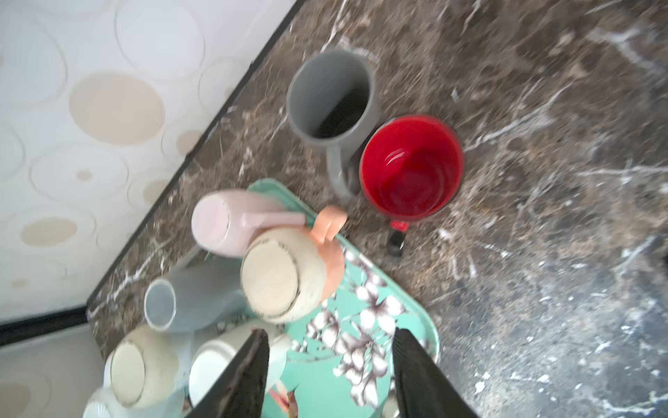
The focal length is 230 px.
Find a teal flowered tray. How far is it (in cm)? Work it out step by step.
Position in the image: (339, 356)
Edge pixels: (296, 400), (398, 285)
Span in pixels = √((398 − 296)² + (400 − 285)²) = 154 px
True span ≈ 19.5 cm
Distance from the camera = focal length × true span / span in pixels = 230 × 19.5 / 154 = 29.1 cm
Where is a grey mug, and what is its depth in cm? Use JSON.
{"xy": [346, 96], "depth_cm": 24.9}
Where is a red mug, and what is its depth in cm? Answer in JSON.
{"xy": [411, 164], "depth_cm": 27.5}
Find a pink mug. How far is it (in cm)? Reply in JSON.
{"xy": [233, 214], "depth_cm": 23.8}
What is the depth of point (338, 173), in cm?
20.8
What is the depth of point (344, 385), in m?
0.282
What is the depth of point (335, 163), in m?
0.207
